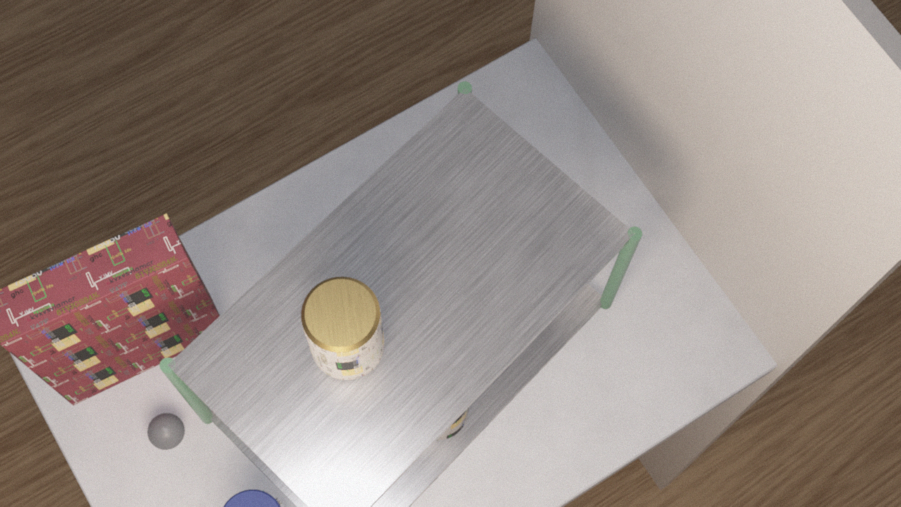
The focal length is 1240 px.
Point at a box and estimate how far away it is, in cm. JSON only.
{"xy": [107, 311], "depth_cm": 127.8}
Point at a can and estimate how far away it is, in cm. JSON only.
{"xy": [343, 327], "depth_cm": 114.6}
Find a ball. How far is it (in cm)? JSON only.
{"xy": [165, 431], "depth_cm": 141.9}
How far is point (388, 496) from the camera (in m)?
1.427
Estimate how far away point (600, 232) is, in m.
1.300
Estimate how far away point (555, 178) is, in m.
1.320
